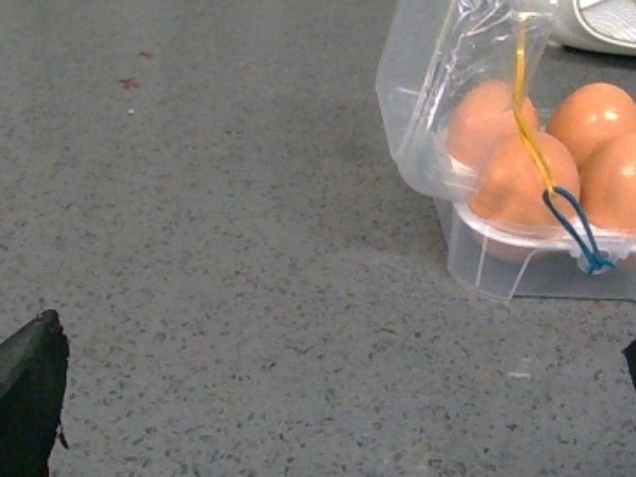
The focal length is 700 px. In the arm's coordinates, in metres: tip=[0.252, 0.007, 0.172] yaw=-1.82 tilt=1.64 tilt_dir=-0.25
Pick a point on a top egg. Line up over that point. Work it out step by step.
Top egg: at (472, 144)
Where the gripper would land: below the picture
Offset right in the picture ~ 0.059 m
Offset up in the picture ~ 0.148 m
Picture right, in the arm's axes = (cos(yaw), sin(yaw)) = (cos(-1.82), sin(-1.82)) = (-0.247, -0.969)
Picture up, in the arm's axes = (-sin(yaw), cos(yaw)) = (0.969, -0.247)
Move = offset right * picture right + offset up * picture up = 0.059 * (-0.247, -0.969) + 0.148 * (0.969, -0.247) = (0.129, -0.094) m
New position = tip + move = (0.252, 0.007) + (0.129, -0.094) = (0.381, -0.087) m
Length of the move = sqrt(0.129**2 + (-0.094)**2) = 0.160 m
Lined up already (within 0.02 m)? 0.160 >= 0.02, so no
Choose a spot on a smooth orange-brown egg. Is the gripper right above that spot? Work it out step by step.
Smooth orange-brown egg: at (631, 180)
Where the gripper would land: below the picture
Offset right in the picture ~ 0.119 m
Offset up in the picture ~ 0.146 m
Picture right, in the arm's axes = (cos(yaw), sin(yaw)) = (cos(-1.82), sin(-1.82)) = (-0.247, -0.969)
Picture up, in the arm's axes = (-sin(yaw), cos(yaw)) = (0.969, -0.247)
Move = offset right * picture right + offset up * picture up = 0.119 * (-0.247, -0.969) + 0.146 * (0.969, -0.247) = (0.112, -0.151) m
New position = tip + move = (0.252, 0.007) + (0.112, -0.151) = (0.364, -0.144) m
Length of the move = sqrt(0.112**2 + (-0.151)**2) = 0.188 m
Lined up (within 0.02 m)? 0.188 >= 0.02, so no
